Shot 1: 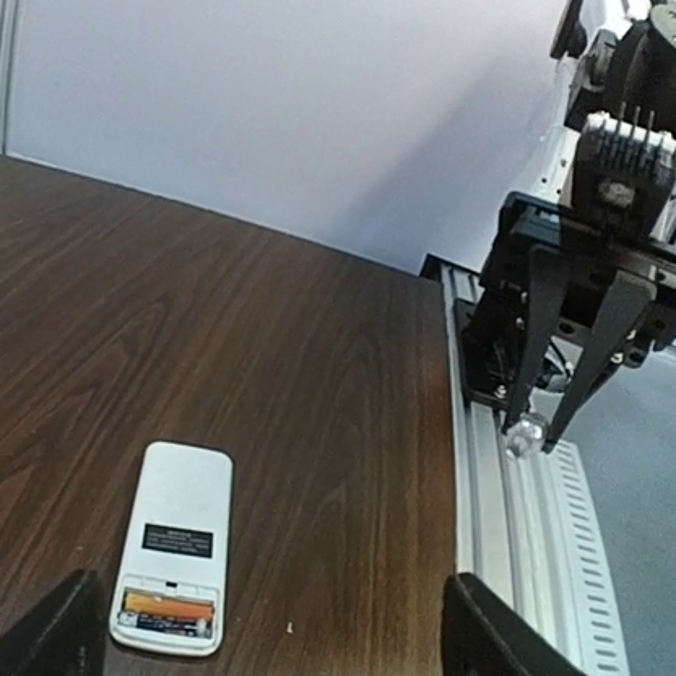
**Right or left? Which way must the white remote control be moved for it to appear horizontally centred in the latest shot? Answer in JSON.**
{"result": "right"}

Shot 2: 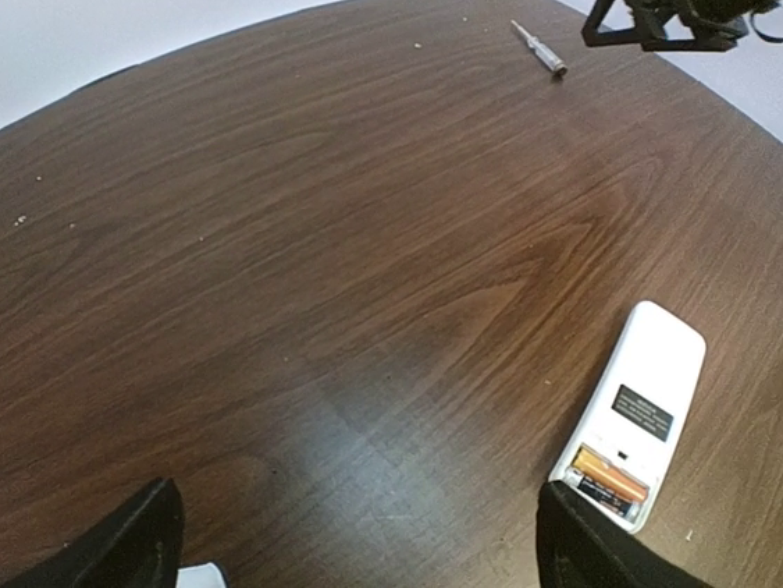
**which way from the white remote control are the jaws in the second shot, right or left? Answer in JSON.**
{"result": "left"}

